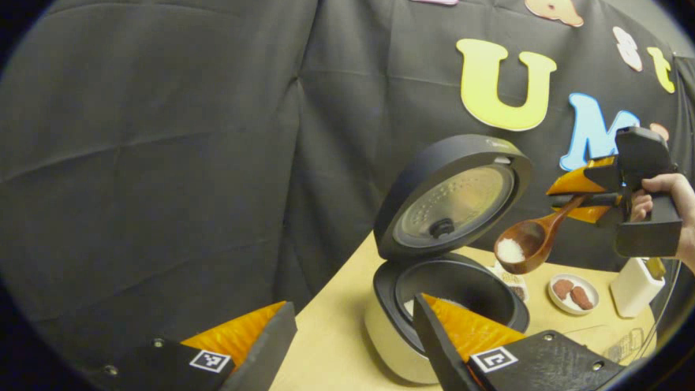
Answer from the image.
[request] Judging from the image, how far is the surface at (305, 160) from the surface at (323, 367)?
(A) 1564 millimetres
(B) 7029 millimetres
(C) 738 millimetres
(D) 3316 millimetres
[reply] C
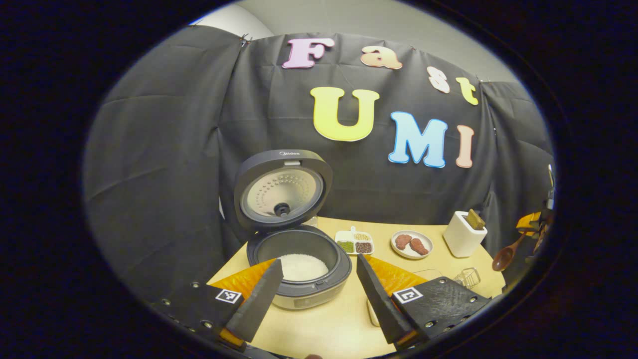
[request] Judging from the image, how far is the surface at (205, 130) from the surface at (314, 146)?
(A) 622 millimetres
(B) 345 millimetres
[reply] A
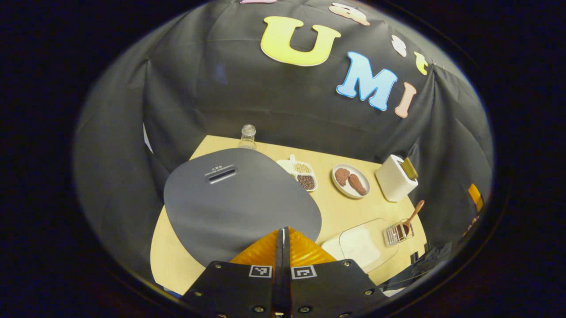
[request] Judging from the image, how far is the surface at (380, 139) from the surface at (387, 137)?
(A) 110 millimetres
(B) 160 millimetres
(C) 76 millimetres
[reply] C
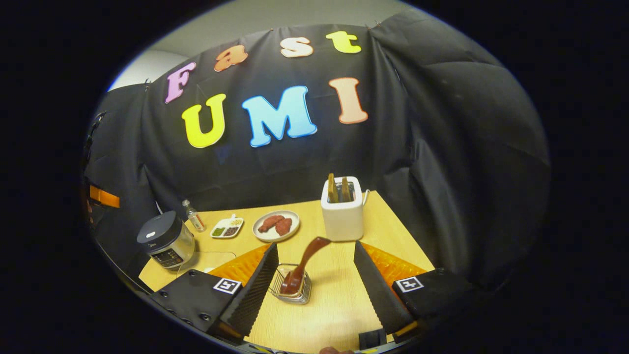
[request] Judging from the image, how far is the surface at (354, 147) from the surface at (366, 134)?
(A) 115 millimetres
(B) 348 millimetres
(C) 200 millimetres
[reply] A
